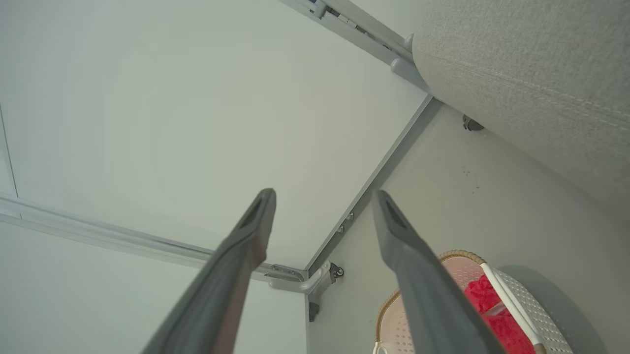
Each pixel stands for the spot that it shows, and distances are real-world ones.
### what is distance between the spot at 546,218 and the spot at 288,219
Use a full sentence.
A string stretched from the spot at 546,218 to the spot at 288,219 would measure 0.774 m.

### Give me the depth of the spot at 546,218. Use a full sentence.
Along the camera's viewing axis, the spot at 546,218 is 0.425 m out.

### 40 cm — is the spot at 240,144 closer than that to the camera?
No

